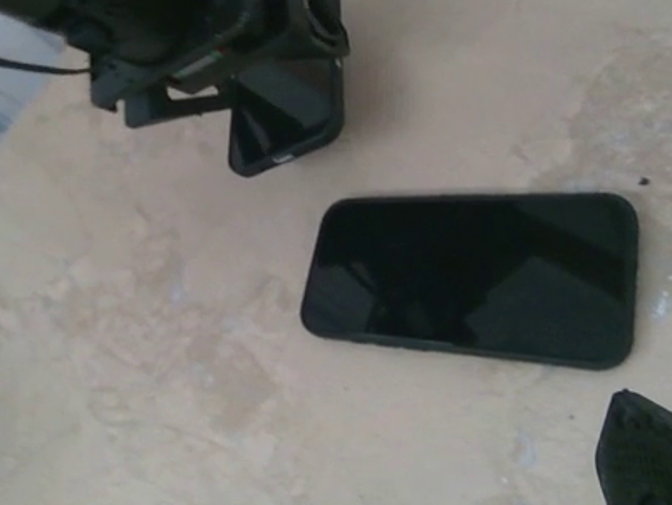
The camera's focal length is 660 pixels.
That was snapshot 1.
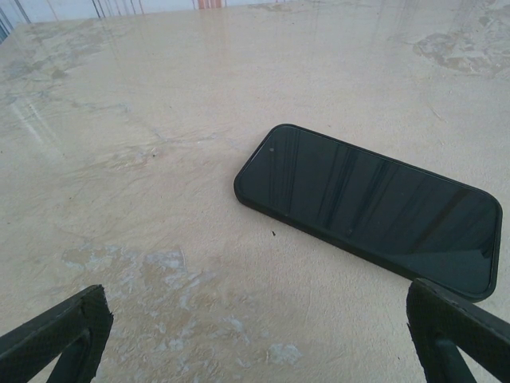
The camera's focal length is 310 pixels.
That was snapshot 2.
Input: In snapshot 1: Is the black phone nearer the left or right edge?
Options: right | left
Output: right
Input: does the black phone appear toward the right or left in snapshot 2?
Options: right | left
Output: right
